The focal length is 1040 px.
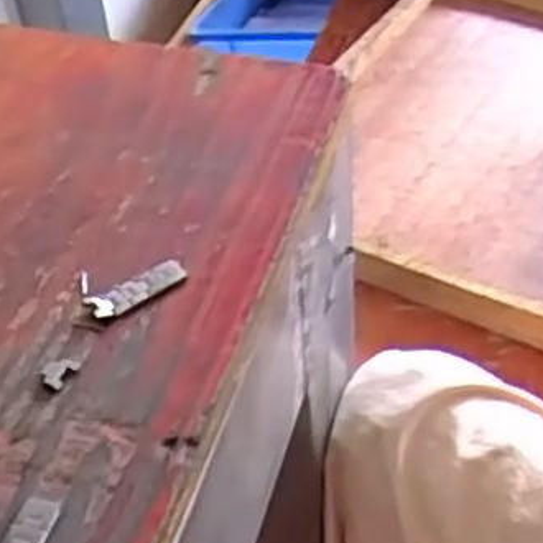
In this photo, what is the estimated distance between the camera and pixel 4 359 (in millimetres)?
367

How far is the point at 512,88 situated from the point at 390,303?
0.268 meters

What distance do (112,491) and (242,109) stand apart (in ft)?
0.675

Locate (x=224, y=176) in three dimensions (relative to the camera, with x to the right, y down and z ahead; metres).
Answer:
(-0.019, -0.039, 0.436)

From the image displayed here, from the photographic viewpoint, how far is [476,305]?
65.0cm

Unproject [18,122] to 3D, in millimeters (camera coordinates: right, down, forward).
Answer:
(-111, -65, 474)

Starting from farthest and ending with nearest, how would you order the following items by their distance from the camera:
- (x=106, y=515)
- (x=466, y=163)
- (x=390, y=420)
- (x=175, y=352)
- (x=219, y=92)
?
(x=466, y=163) > (x=390, y=420) > (x=219, y=92) > (x=175, y=352) > (x=106, y=515)

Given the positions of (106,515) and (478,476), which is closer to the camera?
(106,515)

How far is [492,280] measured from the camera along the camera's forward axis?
66.8 centimetres

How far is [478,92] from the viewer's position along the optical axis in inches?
32.95

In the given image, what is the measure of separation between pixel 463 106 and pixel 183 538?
22.34 inches

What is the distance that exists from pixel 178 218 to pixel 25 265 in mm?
61

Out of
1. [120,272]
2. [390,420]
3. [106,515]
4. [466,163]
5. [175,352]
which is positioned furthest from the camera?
[466,163]

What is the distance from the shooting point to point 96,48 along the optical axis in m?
0.511

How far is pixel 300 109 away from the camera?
46.8 cm

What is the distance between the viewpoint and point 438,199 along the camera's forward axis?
74.2cm

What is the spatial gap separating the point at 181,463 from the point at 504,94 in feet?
1.941

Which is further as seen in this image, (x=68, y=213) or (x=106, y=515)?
(x=68, y=213)

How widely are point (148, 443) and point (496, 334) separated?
0.363 meters

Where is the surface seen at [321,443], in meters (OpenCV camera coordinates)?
(0.027, 0.093, 0.559)

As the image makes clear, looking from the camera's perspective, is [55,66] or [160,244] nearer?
[160,244]

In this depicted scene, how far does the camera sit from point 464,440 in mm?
519

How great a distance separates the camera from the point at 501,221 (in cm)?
72.2
